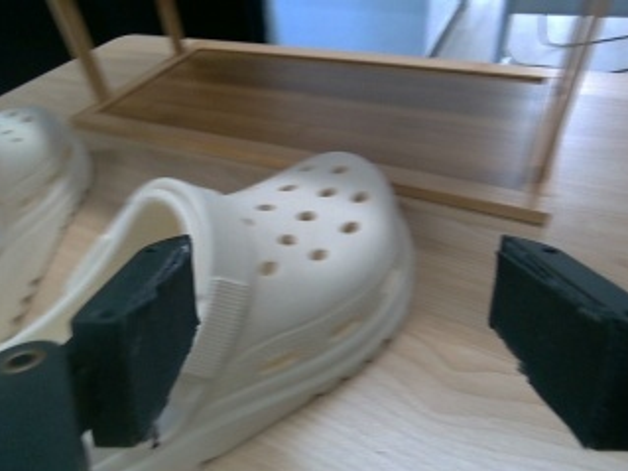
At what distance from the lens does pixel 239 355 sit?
168 mm

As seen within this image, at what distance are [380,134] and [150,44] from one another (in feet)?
1.41

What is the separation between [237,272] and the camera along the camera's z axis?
0.16 m

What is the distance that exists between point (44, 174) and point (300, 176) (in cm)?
21.3

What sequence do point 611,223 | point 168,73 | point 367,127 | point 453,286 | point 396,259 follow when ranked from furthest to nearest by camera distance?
point 168,73 → point 367,127 → point 611,223 → point 453,286 → point 396,259

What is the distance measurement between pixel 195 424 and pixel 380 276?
0.11 metres

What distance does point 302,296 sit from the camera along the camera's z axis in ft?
0.61

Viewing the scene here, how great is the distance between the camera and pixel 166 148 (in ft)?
1.32

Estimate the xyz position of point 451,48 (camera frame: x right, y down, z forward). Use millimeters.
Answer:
(581, -790, 1811)

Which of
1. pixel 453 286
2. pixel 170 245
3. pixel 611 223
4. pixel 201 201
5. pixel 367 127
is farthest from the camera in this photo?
pixel 367 127

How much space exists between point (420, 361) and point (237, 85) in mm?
372

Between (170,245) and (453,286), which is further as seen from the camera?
(453,286)

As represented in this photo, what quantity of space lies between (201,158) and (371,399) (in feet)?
0.86

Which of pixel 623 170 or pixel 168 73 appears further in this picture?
pixel 168 73

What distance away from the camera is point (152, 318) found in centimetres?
7.4

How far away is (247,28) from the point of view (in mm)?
1613

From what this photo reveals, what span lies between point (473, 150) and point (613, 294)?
29.1 centimetres

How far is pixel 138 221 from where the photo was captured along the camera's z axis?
192mm

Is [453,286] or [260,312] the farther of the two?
[453,286]

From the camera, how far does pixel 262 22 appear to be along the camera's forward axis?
65.28 inches

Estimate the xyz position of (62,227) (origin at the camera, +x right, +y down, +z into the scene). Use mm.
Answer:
(-198, -6, 331)

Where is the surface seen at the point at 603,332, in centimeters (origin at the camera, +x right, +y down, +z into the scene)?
(4.5, 1.5, 6.6)

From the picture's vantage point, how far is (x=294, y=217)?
0.689 ft
